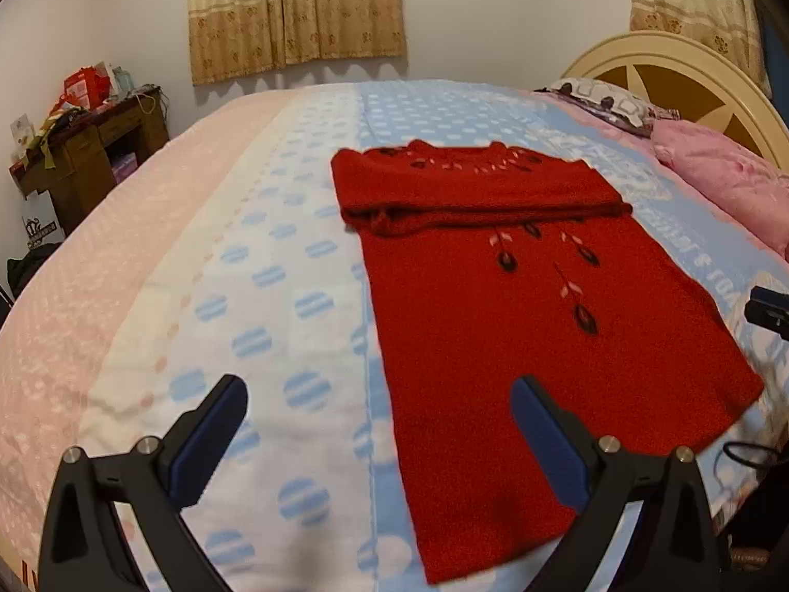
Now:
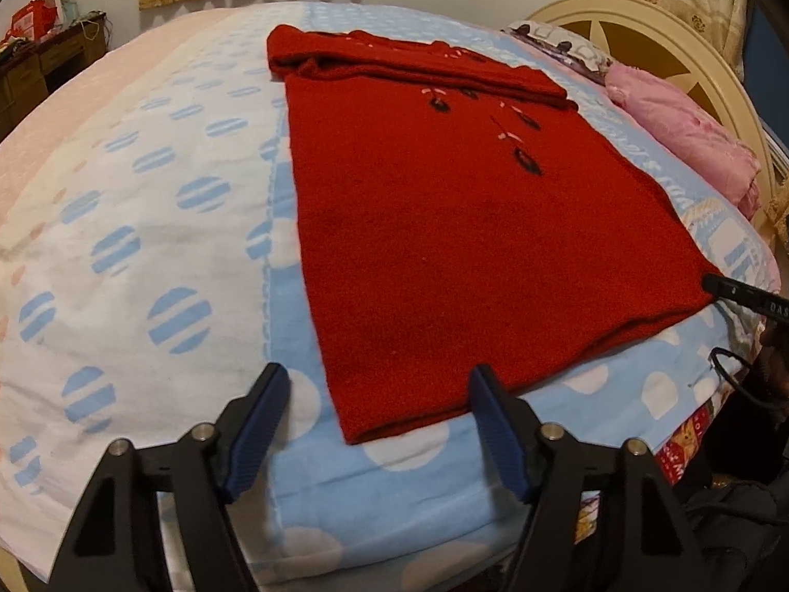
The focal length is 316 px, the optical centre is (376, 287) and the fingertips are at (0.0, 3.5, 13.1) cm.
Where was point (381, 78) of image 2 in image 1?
[449, 227]
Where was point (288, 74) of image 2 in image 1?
[362, 228]
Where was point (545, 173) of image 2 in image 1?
[601, 330]
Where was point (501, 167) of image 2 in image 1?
[563, 336]
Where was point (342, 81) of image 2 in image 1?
[414, 237]
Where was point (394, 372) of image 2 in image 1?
[466, 536]
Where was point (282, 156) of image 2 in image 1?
[372, 351]
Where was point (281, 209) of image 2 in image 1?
[377, 411]
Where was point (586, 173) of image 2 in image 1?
[639, 312]
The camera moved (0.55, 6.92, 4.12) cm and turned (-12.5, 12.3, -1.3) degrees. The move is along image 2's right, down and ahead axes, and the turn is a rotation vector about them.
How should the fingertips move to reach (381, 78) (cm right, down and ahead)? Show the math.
Match in image 1: (449, 227)
Lens distortion: too large to triangulate
Estimated depth ≈ 24.4 cm
Right of the camera ≈ 0.4 cm
Down from the camera ≈ -19.2 cm
From the fingertips = (right, down, depth) - fingertips = (0.4, -19.2, 24.4) - (0.0, 3.5, 13.1) = (0.4, -22.7, 11.3) cm
If I closed now, would that point be between the fingertips? no
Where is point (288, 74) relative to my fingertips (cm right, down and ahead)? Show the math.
Match in image 1: (362, 228)
Lens distortion: too large to triangulate
Estimated depth ≈ 22.8 cm
Right of the camera ≈ -7.9 cm
Down from the camera ≈ -19.1 cm
From the fingertips = (right, down, depth) - fingertips = (-7.9, -19.1, 22.8) - (0.0, 3.5, 13.1) = (-7.9, -22.6, 9.7) cm
If I closed now, would that point be between the fingertips? no
